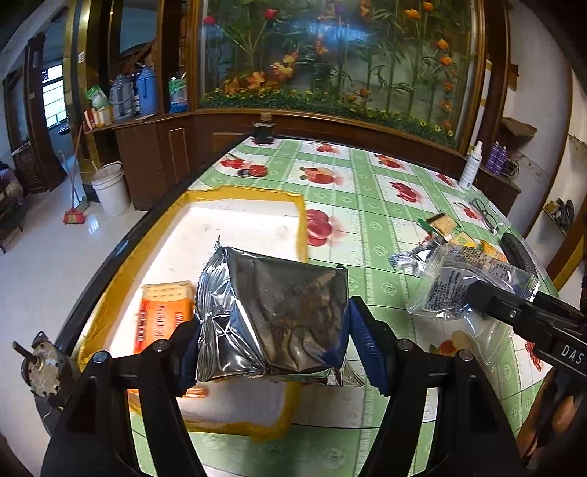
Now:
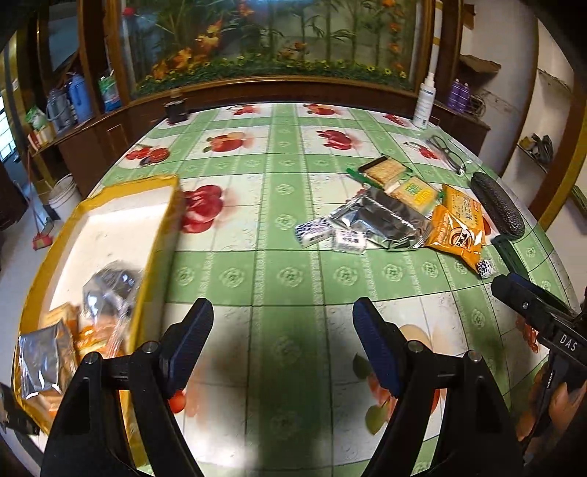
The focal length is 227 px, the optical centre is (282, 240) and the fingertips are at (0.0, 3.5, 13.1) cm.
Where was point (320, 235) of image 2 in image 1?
[407, 263]
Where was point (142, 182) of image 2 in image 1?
[264, 192]
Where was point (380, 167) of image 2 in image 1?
[441, 221]
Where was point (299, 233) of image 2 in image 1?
[394, 260]
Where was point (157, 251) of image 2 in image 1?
[305, 255]
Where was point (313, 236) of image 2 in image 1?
[403, 263]
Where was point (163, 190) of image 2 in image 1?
[287, 204]
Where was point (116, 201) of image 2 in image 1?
[230, 201]
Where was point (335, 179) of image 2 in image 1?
[409, 225]
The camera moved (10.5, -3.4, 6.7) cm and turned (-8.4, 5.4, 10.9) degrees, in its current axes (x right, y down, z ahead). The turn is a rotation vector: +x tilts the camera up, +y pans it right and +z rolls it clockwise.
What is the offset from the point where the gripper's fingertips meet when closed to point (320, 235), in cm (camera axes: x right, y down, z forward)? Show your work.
In image 1: (407, 263)
Lens distortion: too large to triangulate
Depth ≈ 21.9 cm
Right of the camera = (x - centre x) * depth / focal length = (320 - 282) * 21.9 / 227 = 3.7 cm
Down from the camera = (y - centre y) * depth / focal length = (235 - 240) * 21.9 / 227 = -0.5 cm
Offset = (right, down, depth) - fingertips = (3.7, -0.5, 21.9) - (0.0, 3.5, 13.1) = (3.7, -4.0, 8.8) cm
Between the fingers? no
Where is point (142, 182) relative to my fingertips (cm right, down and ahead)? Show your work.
In image 1: (264, 192)
Lens distortion: too large to triangulate
Depth ≈ 23.4 cm
Right of the camera ≈ -17.2 cm
Down from the camera ≈ -7.1 cm
Offset = (right, down, depth) - fingertips = (-17.2, -7.1, 23.4) - (0.0, 3.5, 13.1) = (-17.2, -10.6, 10.3) cm
Between the fingers? no
